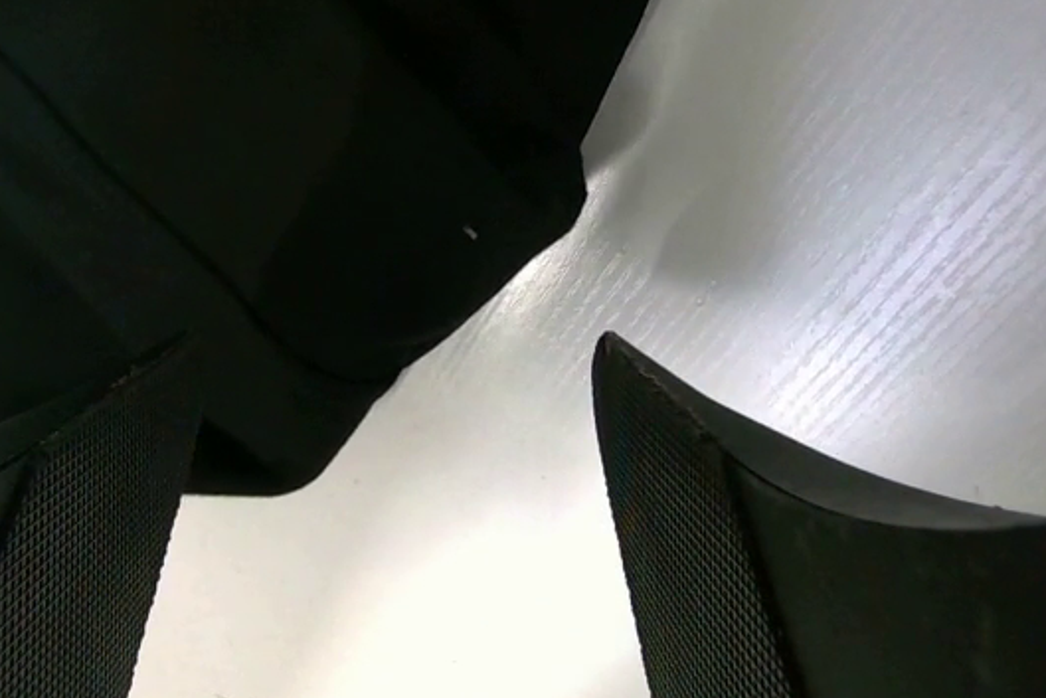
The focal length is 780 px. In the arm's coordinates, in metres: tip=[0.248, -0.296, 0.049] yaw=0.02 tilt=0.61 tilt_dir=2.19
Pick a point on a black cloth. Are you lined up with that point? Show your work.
Black cloth: at (256, 50)
Going straight down, the gripper lands at: (435, 297)
Gap right in the picture ≈ -0.037 m
Gap up in the picture ≈ 0.051 m
Picture right, in the arm's axes = (cos(yaw), sin(yaw)) = (cos(0.02), sin(0.02)) = (1.000, 0.020)
Picture up, in the arm's axes = (-sin(yaw), cos(yaw)) = (-0.020, 1.000)
Move = gap right × picture right + gap up × picture up = -0.037 × (1.000, 0.020) + 0.051 × (-0.020, 1.000) = (-0.038, 0.050) m
New position = tip + move = (0.248, -0.296) + (-0.038, 0.050) = (0.210, -0.246) m
Distance to move = √((-0.038)² + 0.050²) = 0.063 m
Lined up (within 0.02 m)? 0.063 ≥ 0.02, so no
